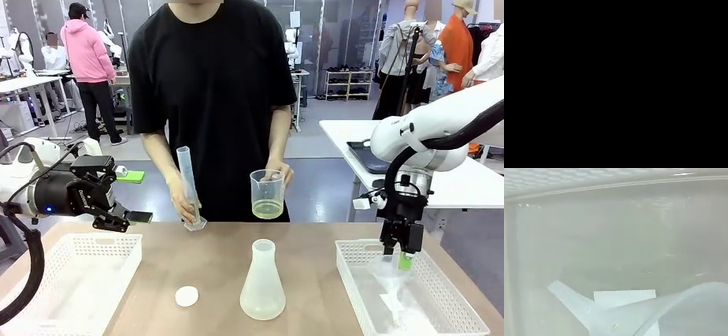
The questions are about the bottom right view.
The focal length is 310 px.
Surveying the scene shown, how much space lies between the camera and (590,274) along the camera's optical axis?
23.2cm

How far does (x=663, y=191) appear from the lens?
194 mm

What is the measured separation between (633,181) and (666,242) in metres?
0.05

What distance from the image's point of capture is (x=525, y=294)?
27.4 centimetres

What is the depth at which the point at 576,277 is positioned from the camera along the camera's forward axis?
24.0cm

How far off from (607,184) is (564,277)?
82 mm

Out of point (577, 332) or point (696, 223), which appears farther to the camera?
point (577, 332)

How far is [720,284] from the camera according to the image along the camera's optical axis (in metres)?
0.18

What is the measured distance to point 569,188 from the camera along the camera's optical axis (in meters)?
0.23

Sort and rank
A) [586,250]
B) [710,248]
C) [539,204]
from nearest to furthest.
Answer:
[710,248], [586,250], [539,204]

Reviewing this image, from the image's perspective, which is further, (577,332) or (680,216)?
(577,332)

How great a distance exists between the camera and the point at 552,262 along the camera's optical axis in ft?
0.83

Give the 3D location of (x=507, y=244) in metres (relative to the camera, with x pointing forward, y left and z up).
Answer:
(0.281, 0.101, 0.008)

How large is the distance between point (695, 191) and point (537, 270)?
14.9 centimetres

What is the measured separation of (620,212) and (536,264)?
0.307ft

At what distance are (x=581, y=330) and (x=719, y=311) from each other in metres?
0.11

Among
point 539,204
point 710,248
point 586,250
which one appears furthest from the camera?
point 539,204

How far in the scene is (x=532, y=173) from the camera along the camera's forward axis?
0.19m

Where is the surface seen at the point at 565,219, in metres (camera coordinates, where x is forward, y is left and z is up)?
(0.239, 0.038, 0.025)

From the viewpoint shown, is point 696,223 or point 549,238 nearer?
point 696,223

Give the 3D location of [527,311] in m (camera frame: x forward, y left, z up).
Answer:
(0.274, 0.080, -0.053)

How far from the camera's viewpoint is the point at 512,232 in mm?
275

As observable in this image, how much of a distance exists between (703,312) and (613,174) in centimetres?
10.1
